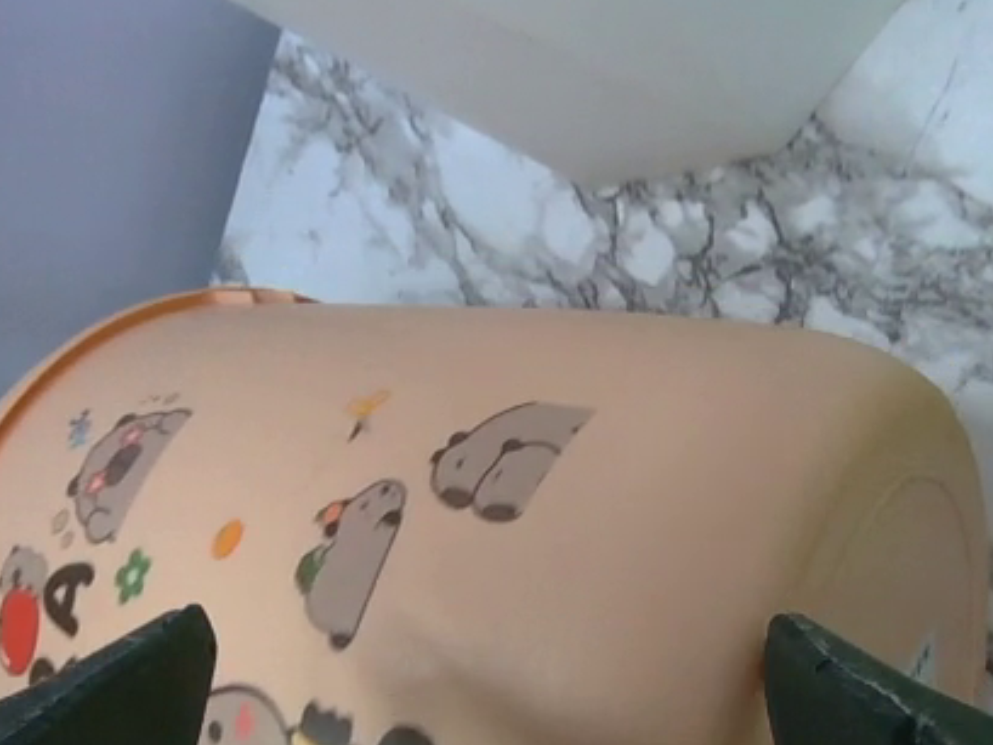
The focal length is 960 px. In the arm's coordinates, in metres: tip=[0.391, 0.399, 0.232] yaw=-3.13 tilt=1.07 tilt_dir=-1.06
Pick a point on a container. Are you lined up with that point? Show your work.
Container: at (489, 544)
Spot straight below the gripper: (527, 627)
Error right in the image ≈ -0.013 m
Error up in the image ≈ 0.013 m
Image right, in the arm's axes = (cos(yaw), sin(yaw)) = (cos(-3.13), sin(-3.13)) = (-1.000, -0.012)
Image up, in the arm's axes = (-sin(yaw), cos(yaw)) = (0.012, -1.000)
Move = error right × image right + error up × image up = -0.013 × (-1.000, -0.012) + 0.013 × (0.012, -1.000) = (0.013, -0.013) m
Goal = tip + move = (0.391, 0.399) + (0.013, -0.013) = (0.404, 0.386) m
Distance to move = √(0.013² + (-0.013)²) = 0.018 m
Lined up (within 0.02 m)? 0.018 < 0.02, so yes
